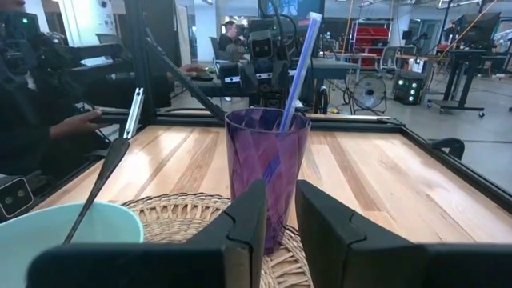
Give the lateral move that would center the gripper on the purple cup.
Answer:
left: 0.2 cm
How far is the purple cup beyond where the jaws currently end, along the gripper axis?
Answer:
12.7 cm
